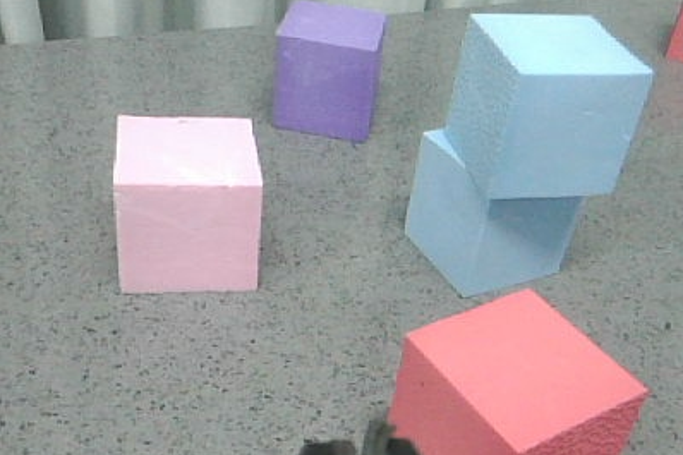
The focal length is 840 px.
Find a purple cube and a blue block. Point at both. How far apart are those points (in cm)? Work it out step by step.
Purple cube: at (330, 45), depth ~ 48.6 cm
Blue block: at (548, 102), depth ~ 34.3 cm
Offset in the image plane ~ 11.4 cm
Depth offset = 48.6 - 34.3 = 14.3 cm
Straight-line distance = sqrt(offset in the image plane**2 + depth offset**2) = sqrt(11.4**2 + 14.3**2) = 18.3 cm
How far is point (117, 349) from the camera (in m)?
0.359
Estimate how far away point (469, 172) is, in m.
0.386
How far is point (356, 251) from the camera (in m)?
0.433
